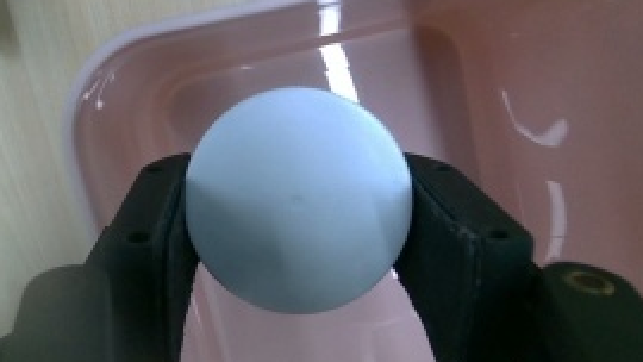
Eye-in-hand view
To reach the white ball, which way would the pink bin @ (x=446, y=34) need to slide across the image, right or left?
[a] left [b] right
[a] left

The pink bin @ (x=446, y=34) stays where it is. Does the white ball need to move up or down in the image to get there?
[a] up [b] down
[a] up

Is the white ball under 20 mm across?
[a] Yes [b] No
[b] No

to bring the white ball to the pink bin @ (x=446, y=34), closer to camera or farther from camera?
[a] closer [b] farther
[b] farther

